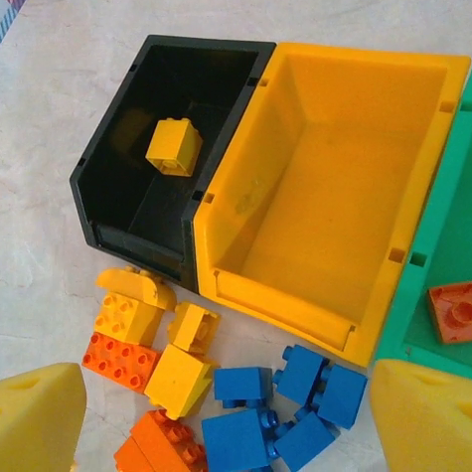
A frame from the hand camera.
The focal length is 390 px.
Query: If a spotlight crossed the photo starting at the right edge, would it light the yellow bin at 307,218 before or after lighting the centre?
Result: Before.
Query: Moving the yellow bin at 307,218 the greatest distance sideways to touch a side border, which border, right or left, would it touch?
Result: Left.
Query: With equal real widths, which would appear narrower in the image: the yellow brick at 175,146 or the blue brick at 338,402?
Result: The yellow brick.
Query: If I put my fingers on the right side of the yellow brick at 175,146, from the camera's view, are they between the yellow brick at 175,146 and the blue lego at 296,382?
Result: Yes.
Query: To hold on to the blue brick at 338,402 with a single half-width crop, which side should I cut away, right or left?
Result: Left.
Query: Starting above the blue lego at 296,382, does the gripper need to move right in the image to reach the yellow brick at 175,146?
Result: No.
